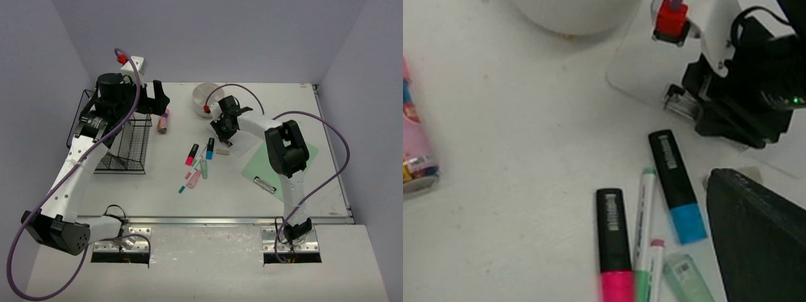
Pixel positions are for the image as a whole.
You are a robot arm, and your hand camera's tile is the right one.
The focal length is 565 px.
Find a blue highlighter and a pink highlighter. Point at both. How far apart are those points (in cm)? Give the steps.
Blue highlighter: pixel (678, 184), depth ≈ 50.2 cm
Pink highlighter: pixel (613, 252), depth ≈ 47.4 cm
Offset across the image ≈ 8.1 cm
Depth offset = 50.2 - 47.4 = 2.8 cm
Distance = √(offset across the image² + depth offset²) = √(8.1² + 2.8²) = 8.6 cm
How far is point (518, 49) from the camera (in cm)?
54.2
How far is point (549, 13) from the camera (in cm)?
50.4
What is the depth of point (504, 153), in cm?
50.5
